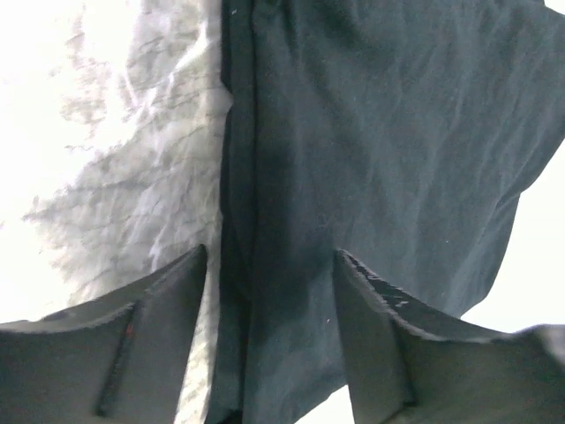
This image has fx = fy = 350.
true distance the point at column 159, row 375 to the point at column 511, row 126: 28 centimeters
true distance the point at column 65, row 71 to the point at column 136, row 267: 7 centimeters
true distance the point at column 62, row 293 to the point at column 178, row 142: 7 centimeters
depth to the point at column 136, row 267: 14 centimeters
